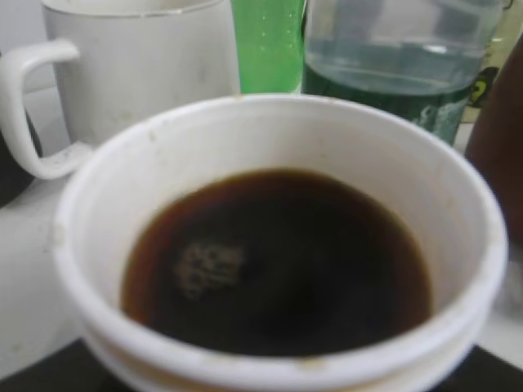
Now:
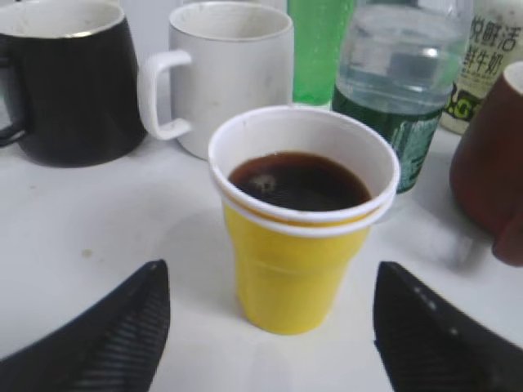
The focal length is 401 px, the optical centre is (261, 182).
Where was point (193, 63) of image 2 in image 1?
[81, 56]
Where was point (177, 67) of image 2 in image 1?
[61, 66]
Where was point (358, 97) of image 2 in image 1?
[347, 77]
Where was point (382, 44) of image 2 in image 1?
out of view
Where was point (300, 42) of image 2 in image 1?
[242, 25]
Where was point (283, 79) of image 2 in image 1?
[225, 70]
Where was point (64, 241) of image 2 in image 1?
out of view
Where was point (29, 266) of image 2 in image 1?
out of view
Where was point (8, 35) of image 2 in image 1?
out of view
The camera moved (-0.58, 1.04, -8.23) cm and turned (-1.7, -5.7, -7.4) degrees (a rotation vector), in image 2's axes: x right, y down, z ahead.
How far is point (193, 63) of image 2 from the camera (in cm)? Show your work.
Match in image 1: (81, 56)
Lens distortion: small
Corrected for the turn = (81, 56) rotated by (1.7, 5.7, 7.4) degrees = (143, 29)
Shift in x = 143 - 193 = -50 px
Pixels from centre = 143 - 261 = -118 px
Depth = (focal length * move right - pixels from centre * move ahead) / shift = (401 * (-0.58) - (-118) * (-8.23)) / (-50) = (-232.58 - 971.14) / (-50) = -1203.72 / (-50) = 24.1 cm
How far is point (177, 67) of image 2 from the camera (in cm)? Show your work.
Match in image 1: (61, 66)
Lens distortion: small
Corrected for the turn = (61, 66) rotated by (1.7, 5.7, 7.4) degrees = (123, 36)
Shift in x = 123 - 177 = -54 px
Pixels from centre = 123 - 261 = -138 px
Depth = (focal length * move right - pixels from centre * move ahead) / shift = (401 * (-0.58) - (-138) * (-8.23)) / (-54) = (-232.58 - 1135.74) / (-54) = -1368.32 / (-54) = 25.3 cm
